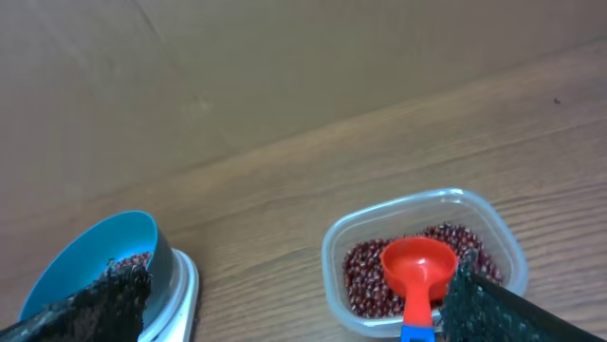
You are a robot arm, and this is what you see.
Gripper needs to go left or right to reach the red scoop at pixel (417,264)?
Right

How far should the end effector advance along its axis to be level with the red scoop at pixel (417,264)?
6.4 in

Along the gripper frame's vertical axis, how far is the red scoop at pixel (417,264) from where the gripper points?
Down: 5.4 in

